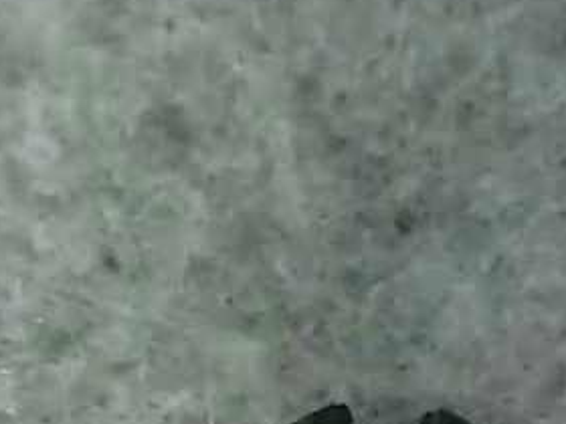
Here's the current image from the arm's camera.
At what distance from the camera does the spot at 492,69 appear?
0.106 meters.
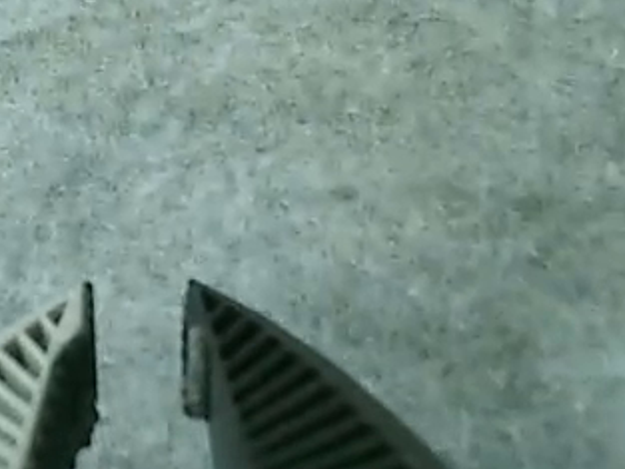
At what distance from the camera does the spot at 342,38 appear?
0.217 meters.
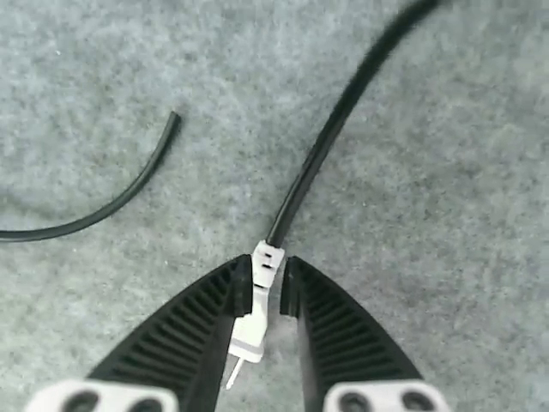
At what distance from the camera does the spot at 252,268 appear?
0.132 meters.
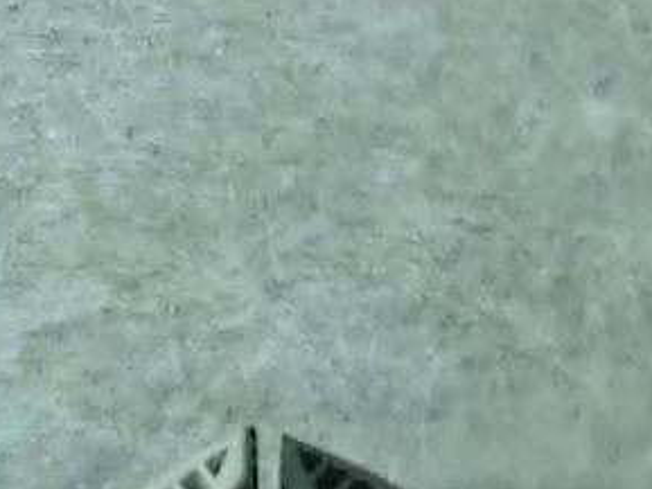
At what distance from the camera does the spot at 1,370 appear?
0.228 meters.
